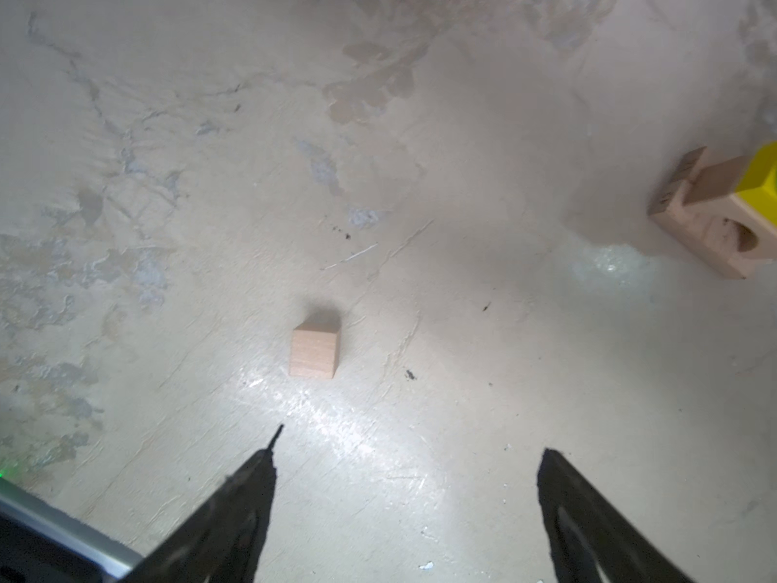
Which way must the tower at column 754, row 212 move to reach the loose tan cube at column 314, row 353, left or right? left
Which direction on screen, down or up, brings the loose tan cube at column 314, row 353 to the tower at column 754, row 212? up
